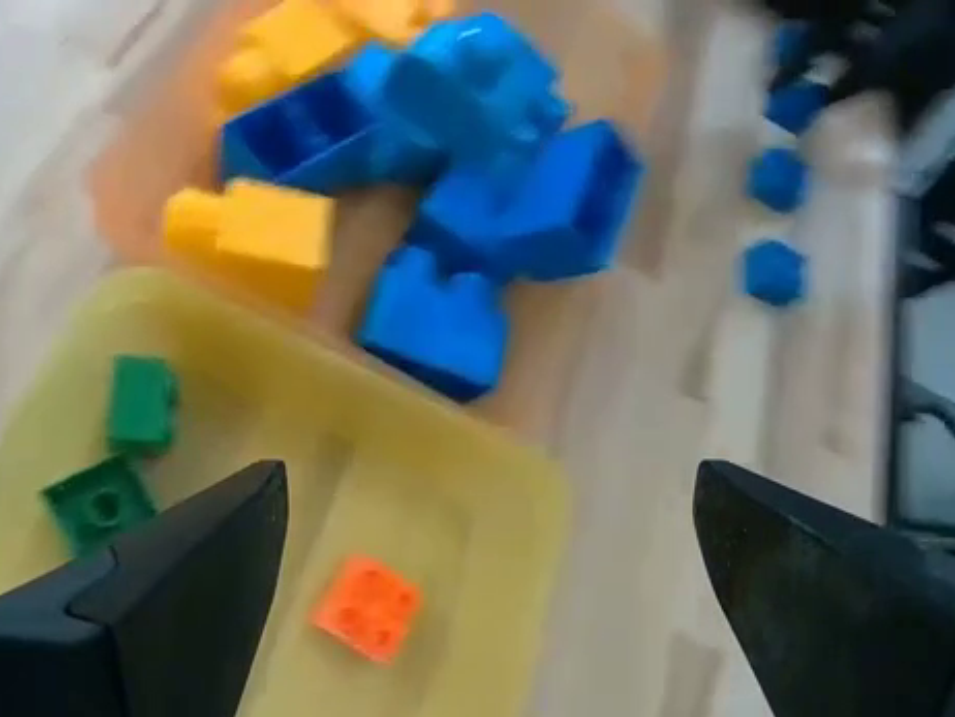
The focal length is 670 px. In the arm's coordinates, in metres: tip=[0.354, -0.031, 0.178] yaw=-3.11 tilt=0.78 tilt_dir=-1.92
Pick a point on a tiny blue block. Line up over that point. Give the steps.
Tiny blue block: at (435, 323)
Going straight down, the gripper lands at: (303, 580)
Gap right in the image ≈ 0.045 m
Gap up in the image ≈ 0.109 m
Image right, in the arm's axes = (cos(yaw), sin(yaw)) = (cos(-3.11), sin(-3.11)) = (-1.000, -0.032)
Image up, in the arm's axes = (-sin(yaw), cos(yaw)) = (0.032, -1.000)
Move = gap right × image right + gap up × image up = 0.045 × (-1.000, -0.032) + 0.109 × (0.032, -1.000) = (-0.042, -0.110) m
Target = tip + move = (0.354, -0.031) + (-0.042, -0.110) = (0.312, -0.141) m
Distance to move = √((-0.042)² + (-0.110)²) = 0.118 m
Lined up before the move (within 0.02 m)? 0.118 ≥ 0.02, so no
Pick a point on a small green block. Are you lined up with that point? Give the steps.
Small green block: at (98, 503)
Going straight down, the gripper lands at: (303, 580)
Gap right in the image ≈ -0.078 m
Gap up in the image ≈ 0.022 m
Image right, in the arm's axes = (cos(yaw), sin(yaw)) = (cos(-3.11), sin(-3.11)) = (-1.000, -0.032)
Image up, in the arm's axes = (-sin(yaw), cos(yaw)) = (0.032, -1.000)
Move = gap right × image right + gap up × image up = -0.078 × (-1.000, -0.032) + 0.022 × (0.032, -1.000) = (0.079, -0.020) m
Target = tip + move = (0.354, -0.031) + (0.079, -0.020) = (0.433, -0.051) m
Distance to move = √(0.079² + (-0.020)²) = 0.081 m
Lined up (within 0.02 m)? 0.081 ≥ 0.02, so no
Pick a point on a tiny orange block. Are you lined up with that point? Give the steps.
Tiny orange block: at (364, 612)
Going straight down, the gripper lands at: (303, 580)
Gap right in the image ≈ 0.023 m
Gap up in the image ≈ -0.013 m
Image right, in the arm's axes = (cos(yaw), sin(yaw)) = (cos(-3.11), sin(-3.11)) = (-1.000, -0.032)
Image up, in the arm's axes = (-sin(yaw), cos(yaw)) = (0.032, -1.000)
Move = gap right × image right + gap up × image up = 0.023 × (-1.000, -0.032) + (-0.013) × (0.032, -1.000) = (-0.023, 0.012) m
Target = tip + move = (0.354, -0.031) + (-0.023, 0.012) = (0.331, -0.019) m
Distance to move = √((-0.023)² + 0.012²) = 0.026 m
Lined up (within 0.02 m)? 0.026 ≥ 0.02, so no
